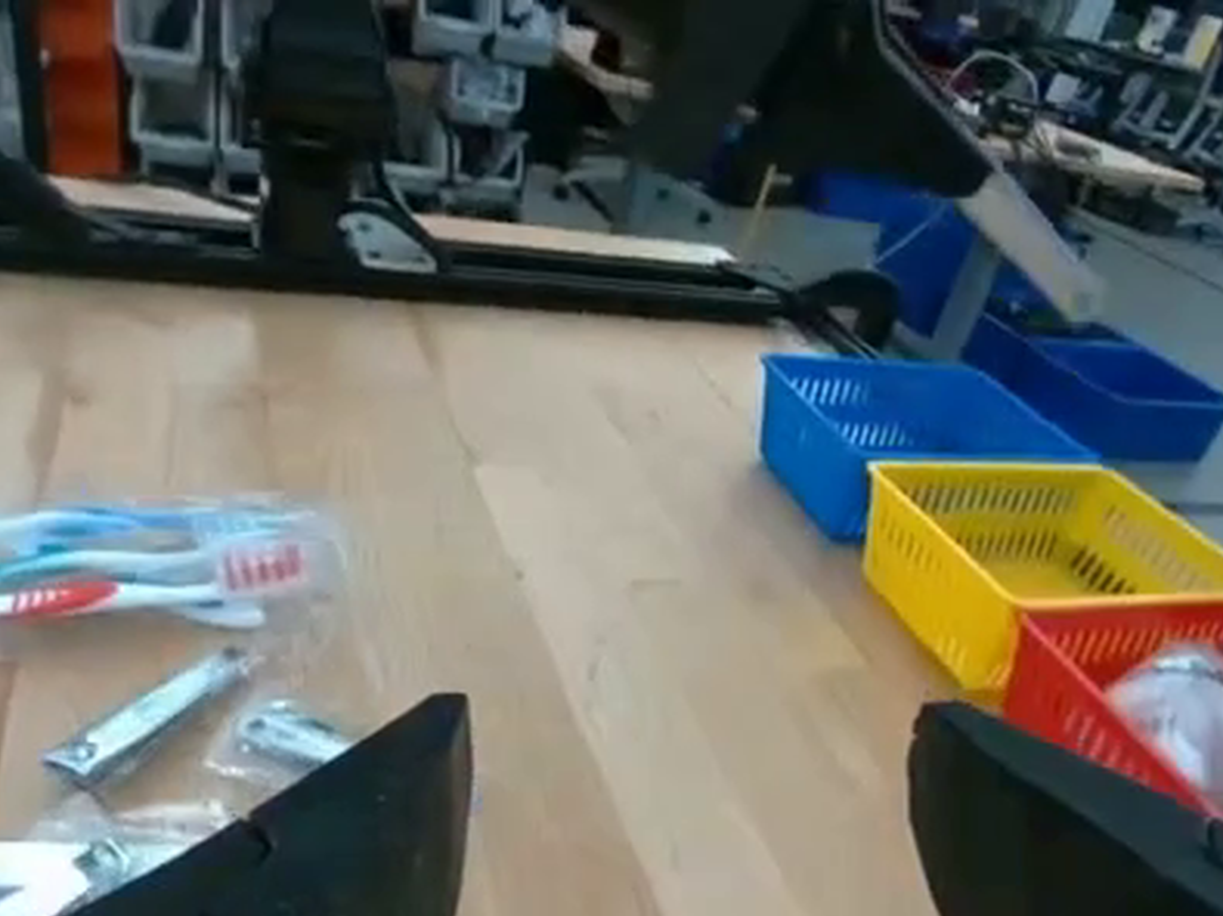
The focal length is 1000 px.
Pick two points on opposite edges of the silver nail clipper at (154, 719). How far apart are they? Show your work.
True size ~ 7.3 cm
Edge pixels: (63, 777), (250, 661)
Size in the image = sqrt((250 - 63)**2 + (777 - 661)**2) = 220 px
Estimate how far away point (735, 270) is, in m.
0.784
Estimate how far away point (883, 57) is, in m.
0.282
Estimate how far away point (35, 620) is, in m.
0.347
